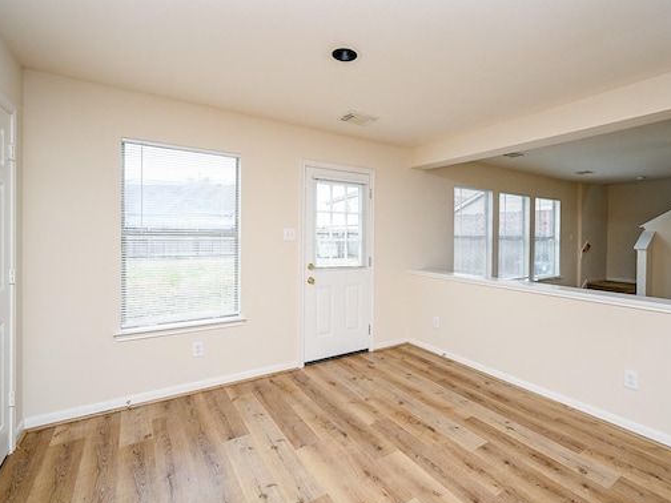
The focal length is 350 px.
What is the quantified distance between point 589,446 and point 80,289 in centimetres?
374

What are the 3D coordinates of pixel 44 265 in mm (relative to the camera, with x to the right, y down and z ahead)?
(-2038, 90, 2681)

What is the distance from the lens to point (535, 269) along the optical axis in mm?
5933

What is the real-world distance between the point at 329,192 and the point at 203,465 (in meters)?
2.60

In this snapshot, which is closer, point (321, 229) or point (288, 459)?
point (288, 459)

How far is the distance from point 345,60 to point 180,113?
5.34ft

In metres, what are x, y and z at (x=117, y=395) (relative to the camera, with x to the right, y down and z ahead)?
(-1.67, 1.12, 2.93)

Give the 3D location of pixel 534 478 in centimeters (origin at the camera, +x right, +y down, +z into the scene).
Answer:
(114, 128, 191)

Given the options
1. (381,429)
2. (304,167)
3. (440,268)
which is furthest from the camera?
(440,268)

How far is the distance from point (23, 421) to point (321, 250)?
101 inches

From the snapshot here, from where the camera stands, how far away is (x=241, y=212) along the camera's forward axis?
10.9 feet

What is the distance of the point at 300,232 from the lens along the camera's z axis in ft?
11.9

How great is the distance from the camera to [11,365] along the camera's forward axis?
2.41m

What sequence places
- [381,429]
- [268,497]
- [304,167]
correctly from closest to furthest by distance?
1. [268,497]
2. [381,429]
3. [304,167]

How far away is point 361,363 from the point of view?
147 inches

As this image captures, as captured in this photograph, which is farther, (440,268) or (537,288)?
(440,268)

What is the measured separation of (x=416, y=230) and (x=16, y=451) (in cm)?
392

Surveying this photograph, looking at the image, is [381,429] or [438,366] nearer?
[381,429]

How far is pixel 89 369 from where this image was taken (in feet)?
9.32

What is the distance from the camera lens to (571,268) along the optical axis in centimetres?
649

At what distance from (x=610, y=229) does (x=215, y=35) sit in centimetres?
847

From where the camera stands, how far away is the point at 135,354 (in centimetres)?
298

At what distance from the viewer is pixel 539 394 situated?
2.90 m
